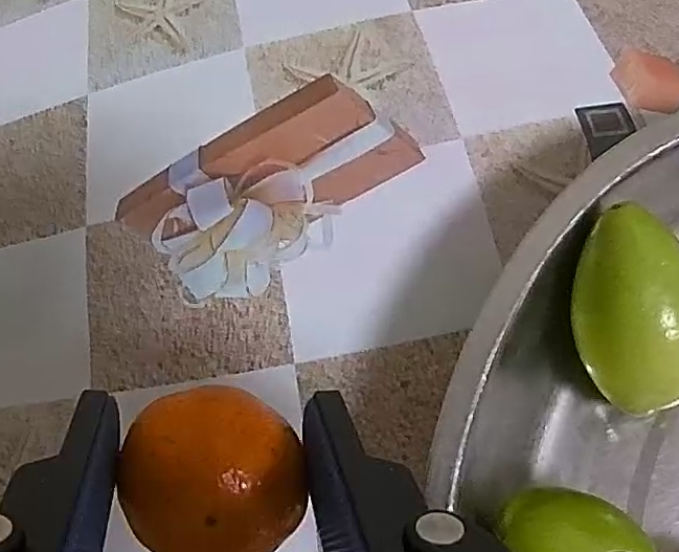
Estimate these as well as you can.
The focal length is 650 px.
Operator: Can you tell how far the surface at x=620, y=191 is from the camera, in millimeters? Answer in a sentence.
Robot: Seen from the camera, the surface at x=620, y=191 lies at a depth of 162 mm.
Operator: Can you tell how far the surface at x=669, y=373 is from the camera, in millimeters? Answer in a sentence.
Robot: Seen from the camera, the surface at x=669, y=373 lies at a depth of 146 mm.
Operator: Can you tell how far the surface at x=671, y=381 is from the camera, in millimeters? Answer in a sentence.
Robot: Seen from the camera, the surface at x=671, y=381 lies at a depth of 147 mm.
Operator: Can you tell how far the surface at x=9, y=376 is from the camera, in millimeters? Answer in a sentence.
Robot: Seen from the camera, the surface at x=9, y=376 lies at a depth of 198 mm.
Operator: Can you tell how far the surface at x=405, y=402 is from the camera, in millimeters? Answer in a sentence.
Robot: Seen from the camera, the surface at x=405, y=402 lies at a depth of 181 mm.
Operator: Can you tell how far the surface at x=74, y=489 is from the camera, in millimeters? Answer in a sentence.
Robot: Seen from the camera, the surface at x=74, y=489 lies at a depth of 84 mm.
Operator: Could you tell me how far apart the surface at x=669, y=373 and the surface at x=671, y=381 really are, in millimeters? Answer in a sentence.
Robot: The surface at x=669, y=373 and the surface at x=671, y=381 are 3 mm apart.
